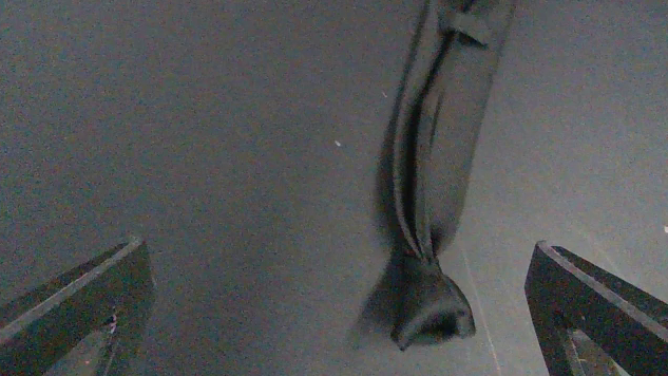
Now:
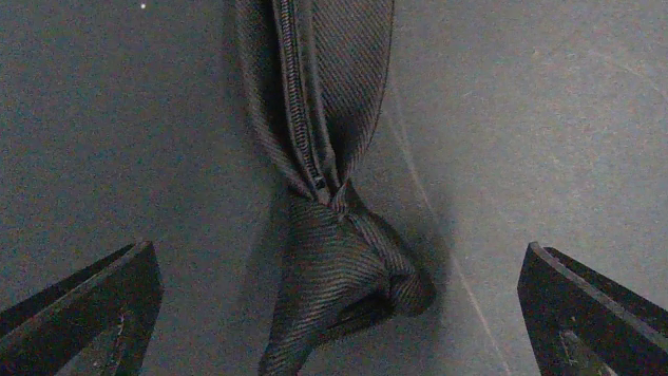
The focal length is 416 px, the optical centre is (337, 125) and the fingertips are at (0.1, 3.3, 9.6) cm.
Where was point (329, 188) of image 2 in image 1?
[428, 260]
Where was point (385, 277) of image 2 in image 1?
[456, 310]
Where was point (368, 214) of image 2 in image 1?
[447, 278]
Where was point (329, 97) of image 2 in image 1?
[432, 214]
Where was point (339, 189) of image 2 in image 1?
[433, 261]
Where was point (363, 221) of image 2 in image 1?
[446, 279]
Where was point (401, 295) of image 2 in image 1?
[460, 323]
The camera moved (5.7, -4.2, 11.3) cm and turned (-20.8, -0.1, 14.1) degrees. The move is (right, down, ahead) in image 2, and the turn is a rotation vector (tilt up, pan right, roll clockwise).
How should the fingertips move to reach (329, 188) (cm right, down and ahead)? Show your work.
In image 1: (428, 260)
Lens distortion: small
With the camera's turn undone = (428, 260) rotated by (20.8, 0.1, -14.1) degrees = (436, 81)
Shift in x = 436 - 329 = 107 px
Pixels from centre = 436 - 337 = 99 px
Depth = (focal length · move right - pixels from centre · move ahead) / shift = (416 · 5.7 - 99 · 11.3) / 107 = (2371.2 - 1118.7) / 107 = 1252.5 / 107 = 11.7 cm
Right of the camera = (x - centre x) · depth / focal length = (329 - 337) · 11.7 / 416 = -0.2 cm
Down from the camera = (y - centre y) · depth / focal length = (188 - 125) · 11.7 / 416 = 1.8 cm
Offset = (right, down, depth) - fingertips = (-0.2, 1.8, 11.7) - (0.1, 3.3, 9.6) = (-0.3, -1.5, 2.1) cm
Is that point where the fingertips would close? no
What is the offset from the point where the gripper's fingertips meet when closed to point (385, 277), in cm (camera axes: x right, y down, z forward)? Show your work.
In image 1: (456, 310)
Lens distortion: small
With the camera's turn undone = (456, 310) rotated by (20.8, 0.1, -14.1) degrees = (469, 118)
Shift in y = 118 - 277 = -159 px
Pixels from centre = 118 - 125 = -7 px
Depth = (focal length · move down - pixels from centre · move ahead) / shift = (416 · (-4.2) - (-7) · 11.3) / (-159) = (-1747.2 - (-79.1)) / (-159) = -1668.1 / (-159) = 10.5 cm
Right of the camera = (x - centre x) · depth / focal length = (385 - 337) · 10.5 / 416 = 1.2 cm
Down from the camera = (y - centre y) · depth / focal length = (277 - 125) · 10.5 / 416 = 3.8 cm
Offset = (right, down, depth) - fingertips = (1.2, 3.8, 10.5) - (0.1, 3.3, 9.6) = (1.1, 0.5, 0.9) cm
Is that point where the fingertips would close? maybe
